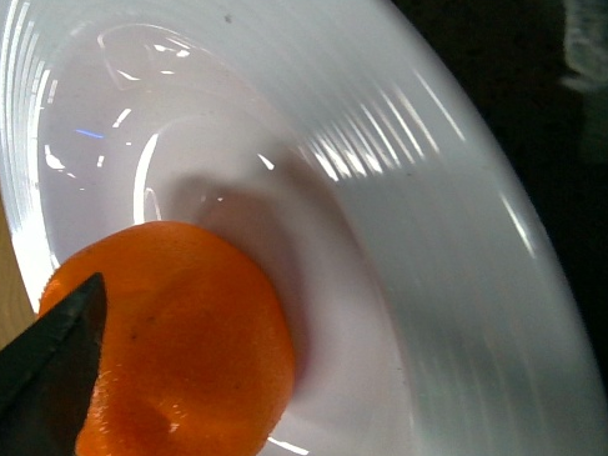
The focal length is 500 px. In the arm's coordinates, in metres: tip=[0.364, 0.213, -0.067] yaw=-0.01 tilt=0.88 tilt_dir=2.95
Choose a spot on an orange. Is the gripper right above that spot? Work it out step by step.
Orange: at (195, 380)
Spot straight below the gripper: (343, 251)
Error right in the picture ≈ -0.010 m
Error up in the picture ≈ -0.024 m
Picture right, in the arm's axes = (cos(yaw), sin(yaw)) = (cos(-0.01), sin(-0.01)) = (1.000, -0.010)
Picture up, in the arm's axes = (-sin(yaw), cos(yaw)) = (0.010, 1.000)
Move = error right × picture right + error up × picture up = -0.010 × (1.000, -0.010) + (-0.024) × (0.010, 1.000) = (-0.010, -0.024) m
Goal = tip + move = (0.364, 0.213) + (-0.010, -0.024) = (0.354, 0.189) m
Distance to move = √((-0.010)² + (-0.024)²) = 0.026 m
Lined up (within 0.02 m)? 0.026 ≥ 0.02, so no
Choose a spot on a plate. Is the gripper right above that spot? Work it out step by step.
Plate: at (320, 155)
Spot straight below the gripper: (343, 251)
Error right in the picture ≈ 0.011 m (as if seen from straight overhead; perspective puts the point's pixel left of the landing spot)
Error up in the picture ≈ 0.031 m
Picture right, in the arm's axes = (cos(yaw), sin(yaw)) = (cos(-0.01), sin(-0.01)) = (1.000, -0.010)
Picture up, in the arm's axes = (-sin(yaw), cos(yaw)) = (0.010, 1.000)
Move = error right × picture right + error up × picture up = 0.011 × (1.000, -0.010) + 0.031 × (0.010, 1.000) = (0.011, 0.031) m
Goal = tip + move = (0.364, 0.213) + (0.011, 0.031) = (0.375, 0.244) m
Distance to move = √(0.011² + 0.031²) = 0.033 m
Lined up (within 0.02 m)? 0.033 ≥ 0.02, so no
